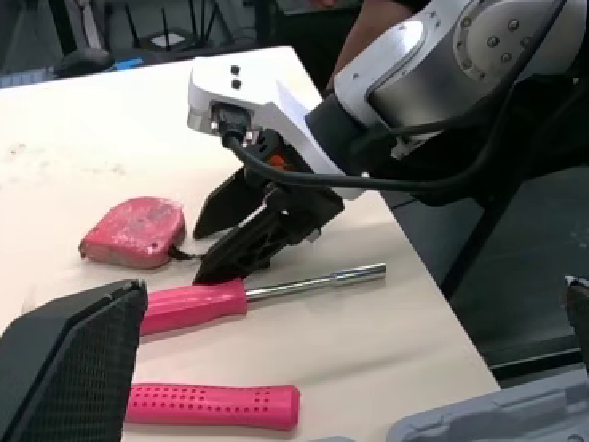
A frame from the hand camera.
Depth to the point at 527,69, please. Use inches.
About 12.8in
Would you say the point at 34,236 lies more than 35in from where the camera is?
Nope
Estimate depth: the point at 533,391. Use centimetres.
About 28.9cm
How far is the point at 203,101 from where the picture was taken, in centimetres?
About 34.7cm
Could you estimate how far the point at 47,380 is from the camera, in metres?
About 0.066m
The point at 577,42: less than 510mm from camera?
Yep
